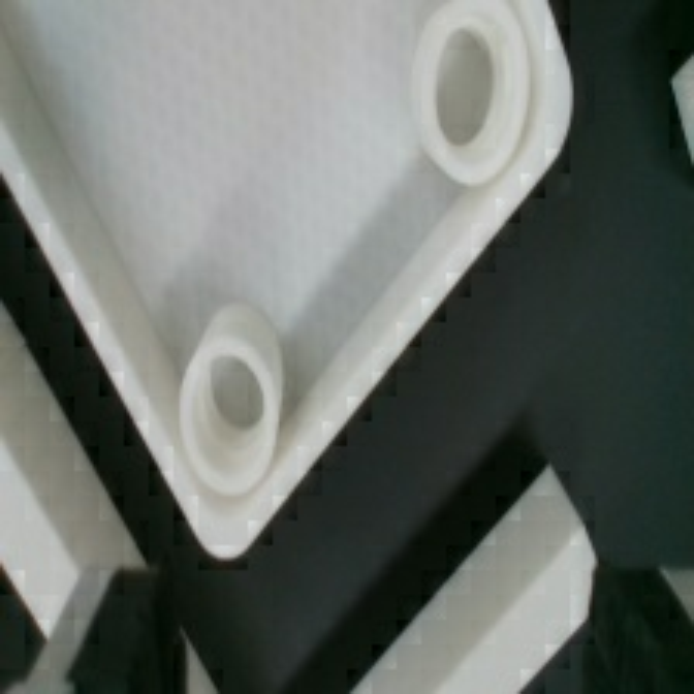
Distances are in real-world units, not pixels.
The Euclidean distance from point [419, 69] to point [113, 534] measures 14.5 centimeters.
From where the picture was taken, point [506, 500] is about 21.0 centimeters away.
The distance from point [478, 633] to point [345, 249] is 9.7 centimeters.
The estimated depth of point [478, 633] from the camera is 18.7 centimeters.
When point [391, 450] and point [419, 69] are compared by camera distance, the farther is point [391, 450].
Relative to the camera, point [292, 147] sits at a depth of 18.1 centimeters.
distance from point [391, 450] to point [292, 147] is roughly 8.0 centimeters
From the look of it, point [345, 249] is 18.8 centimeters from the camera.
